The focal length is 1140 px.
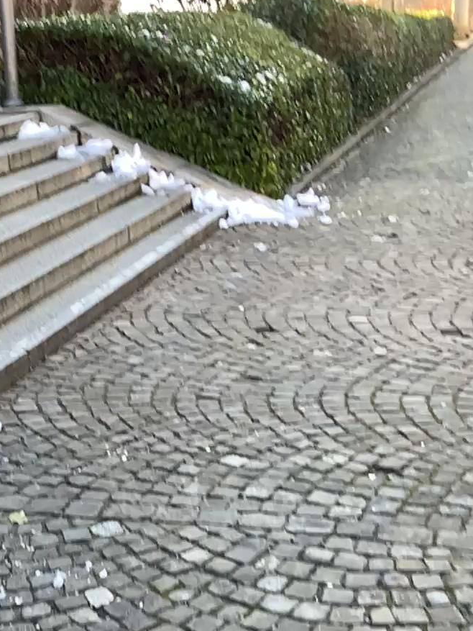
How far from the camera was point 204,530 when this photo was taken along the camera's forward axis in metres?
3.77

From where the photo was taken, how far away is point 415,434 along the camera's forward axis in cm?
463

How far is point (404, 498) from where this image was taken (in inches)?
159

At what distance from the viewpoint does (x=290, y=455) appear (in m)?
4.41
